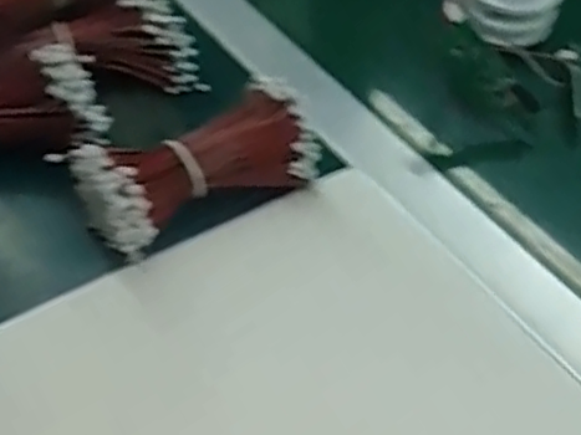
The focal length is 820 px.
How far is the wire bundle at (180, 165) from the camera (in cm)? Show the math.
Endpoints: (87, 214), (313, 132)
True size ~ 12.6 cm
Apparent size = sqrt((313 - 87)**2 + (214 - 132)**2) = 240 px
Depth = focal length * true size / apparent size = 820 * 12.6 / 240 = 43.0 cm
